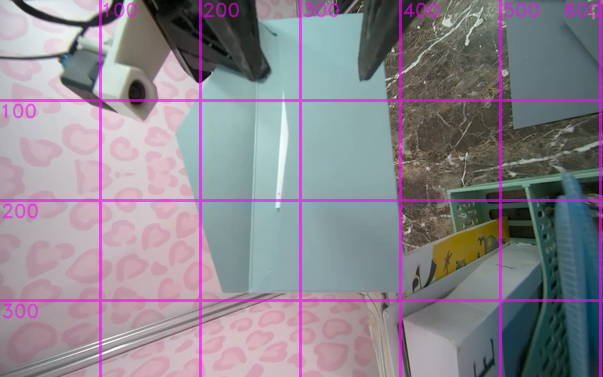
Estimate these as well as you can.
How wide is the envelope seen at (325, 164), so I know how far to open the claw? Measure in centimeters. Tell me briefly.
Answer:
15.4 cm, roughly.
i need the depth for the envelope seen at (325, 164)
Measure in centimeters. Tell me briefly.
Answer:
I'd estimate 15.6 cm.
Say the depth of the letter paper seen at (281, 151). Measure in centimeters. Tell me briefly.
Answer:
Looks like 16.0 cm.
